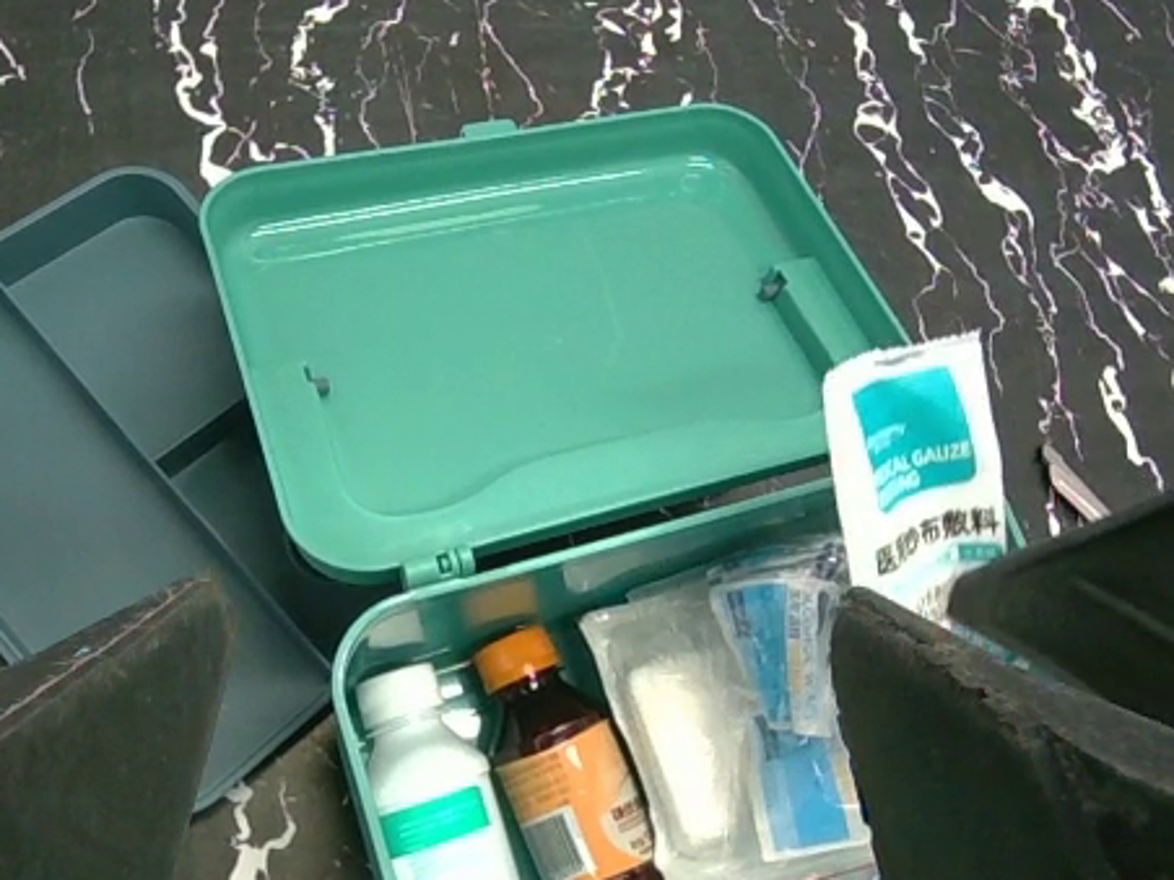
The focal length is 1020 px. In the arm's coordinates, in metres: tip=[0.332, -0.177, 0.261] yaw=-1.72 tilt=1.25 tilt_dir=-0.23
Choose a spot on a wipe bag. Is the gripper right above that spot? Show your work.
Wipe bag: pixel (910, 421)
Where the gripper would land: (389, 755)
Offset right in the picture ≈ 0.111 m
Offset up in the picture ≈ 0.069 m
Picture right, in the arm's axes = (cos(yaw), sin(yaw)) = (cos(-1.72), sin(-1.72)) = (-0.149, -0.989)
Picture up, in the arm's axes = (-sin(yaw), cos(yaw)) = (0.989, -0.149)
Move = offset right × picture right + offset up × picture up = 0.111 × (-0.149, -0.989) + 0.069 × (0.989, -0.149) = (0.052, -0.120) m
New position = tip + move = (0.332, -0.177) + (0.052, -0.120) = (0.384, -0.297) m
Distance to move = √(0.052² + (-0.120)²) = 0.131 m
Lined up (within 0.02 m)? 0.131 ≥ 0.02, so no
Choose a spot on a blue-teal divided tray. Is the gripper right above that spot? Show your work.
Blue-teal divided tray: pixel (40, 408)
Where the gripper would land: (389, 755)
Offset right in the picture ≈ -0.138 m
Offset up in the picture ≈ 0.129 m
Picture right, in the arm's axes = (cos(yaw), sin(yaw)) = (cos(-1.72), sin(-1.72)) = (-0.149, -0.989)
Picture up, in the arm's axes = (-sin(yaw), cos(yaw)) = (0.989, -0.149)
Move = offset right × picture right + offset up × picture up = -0.138 × (-0.149, -0.989) + 0.129 × (0.989, -0.149) = (0.148, 0.117) m
New position = tip + move = (0.332, -0.177) + (0.148, 0.117) = (0.480, -0.060) m
Distance to move = √(0.148² + 0.117²) = 0.189 m
Lined up (within 0.02 m)? 0.189 ≥ 0.02, so no
